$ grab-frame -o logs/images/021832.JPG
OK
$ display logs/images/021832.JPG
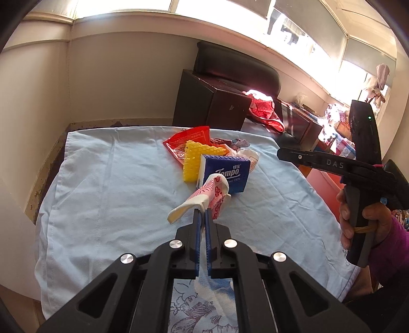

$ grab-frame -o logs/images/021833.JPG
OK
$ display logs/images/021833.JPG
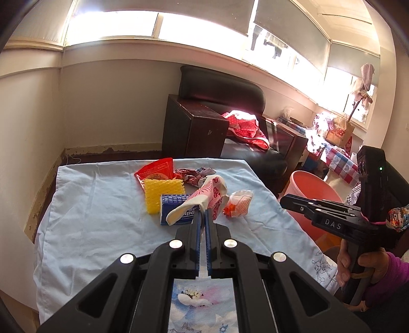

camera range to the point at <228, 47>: 43.6 inches
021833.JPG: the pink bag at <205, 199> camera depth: 5.3 inches
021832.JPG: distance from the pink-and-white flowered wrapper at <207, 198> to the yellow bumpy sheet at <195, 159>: 3.8 inches
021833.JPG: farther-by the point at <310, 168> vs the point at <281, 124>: 31.5 inches
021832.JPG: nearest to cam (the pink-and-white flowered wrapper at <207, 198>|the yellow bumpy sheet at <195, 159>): the pink-and-white flowered wrapper
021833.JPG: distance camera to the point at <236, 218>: 11.8 inches
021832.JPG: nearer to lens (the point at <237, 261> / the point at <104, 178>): the point at <237, 261>
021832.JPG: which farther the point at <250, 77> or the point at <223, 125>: the point at <250, 77>
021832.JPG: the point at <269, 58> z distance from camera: 43.2 inches
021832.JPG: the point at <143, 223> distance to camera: 6.8 inches
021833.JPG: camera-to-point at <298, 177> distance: 18.6 inches
